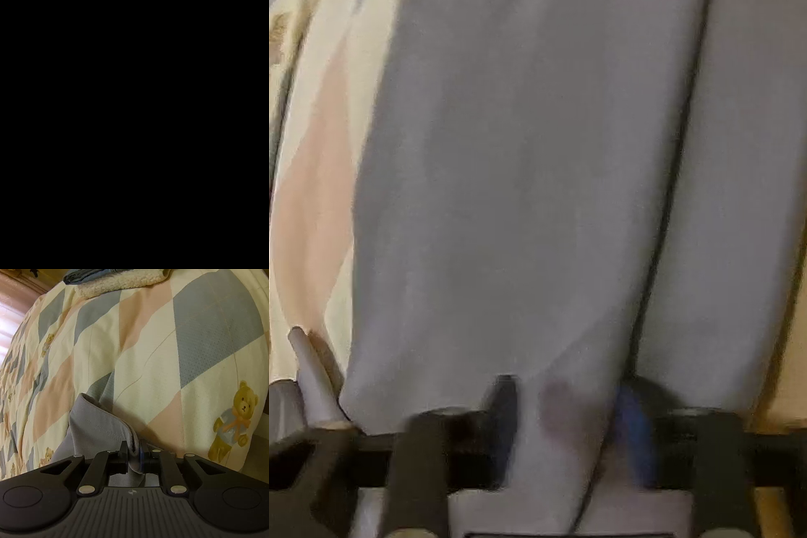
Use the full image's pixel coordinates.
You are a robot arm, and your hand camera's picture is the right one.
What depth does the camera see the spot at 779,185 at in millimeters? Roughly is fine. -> The spot at 779,185 lies at roughly 114 millimeters from the camera.
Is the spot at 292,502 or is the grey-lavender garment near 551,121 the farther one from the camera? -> Comparing how far the spot at 292,502 and the grey-lavender garment near 551,121 are from the camera, the farther is the grey-lavender garment near 551,121.
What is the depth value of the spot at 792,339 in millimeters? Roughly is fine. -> The depth at the spot at 792,339 is 116 millimeters.
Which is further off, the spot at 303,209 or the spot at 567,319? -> Of the spot at 303,209 and the spot at 567,319, the one with the larger depth is the spot at 303,209.
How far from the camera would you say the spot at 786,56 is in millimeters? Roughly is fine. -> The estimated depth of the spot at 786,56 from the camera is 113 millimeters.
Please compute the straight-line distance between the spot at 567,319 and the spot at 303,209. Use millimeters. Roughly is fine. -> Straight-line distance, the spot at 567,319 to the spot at 303,209: 192 millimeters.
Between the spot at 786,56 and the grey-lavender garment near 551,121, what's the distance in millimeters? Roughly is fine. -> As the crow flies, the spot at 786,56 to the grey-lavender garment near 551,121 is 69 millimeters.
